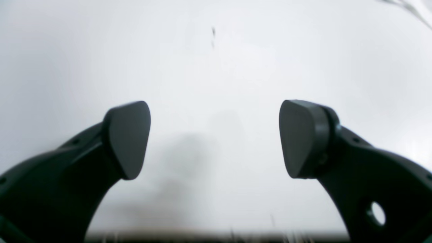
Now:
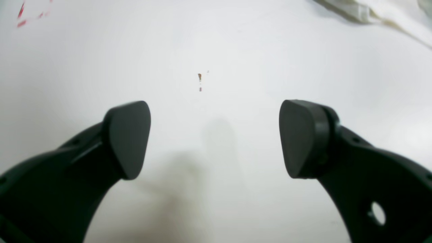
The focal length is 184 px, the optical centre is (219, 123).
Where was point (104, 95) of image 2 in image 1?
[111, 49]
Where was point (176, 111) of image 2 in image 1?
[181, 75]
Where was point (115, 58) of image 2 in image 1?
[127, 15]
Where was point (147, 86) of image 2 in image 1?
[155, 47]
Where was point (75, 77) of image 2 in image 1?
[84, 29]
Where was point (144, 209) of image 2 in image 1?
hidden
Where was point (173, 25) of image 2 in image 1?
out of view
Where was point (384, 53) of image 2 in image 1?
[400, 45]
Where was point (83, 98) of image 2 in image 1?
[91, 49]
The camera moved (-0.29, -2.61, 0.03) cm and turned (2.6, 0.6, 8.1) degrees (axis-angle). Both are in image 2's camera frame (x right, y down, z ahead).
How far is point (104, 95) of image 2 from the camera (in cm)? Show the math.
Match in image 1: (111, 49)
Lens distortion: small
Corrected for the turn = (111, 49) rotated by (-2.6, -0.6, -8.1) degrees = (101, 74)
Shift in y = 74 - 95 = -21 px
Pixels from centre = 74 - 123 = -49 px
Depth = (focal length * move down - pixels from centre * move ahead) / shift = (184 * (-2.61) - (-49) * 0.03) / (-21) = (-480.24 - (-1.47)) / (-21) = -478.77 / (-21) = 22.8 cm
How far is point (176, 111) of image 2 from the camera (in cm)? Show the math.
Match in image 1: (181, 75)
Lens distortion: small
Corrected for the turn = (181, 75) rotated by (-2.6, -0.6, -8.1) degrees = (174, 90)
Shift in y = 90 - 111 = -21 px
Pixels from centre = 90 - 123 = -33 px
Depth = (focal length * move down - pixels from centre * move ahead) / shift = (184 * (-2.61) - (-33) * 0.03) / (-21) = (-480.24 - (-0.99)) / (-21) = -479.25 / (-21) = 22.8 cm
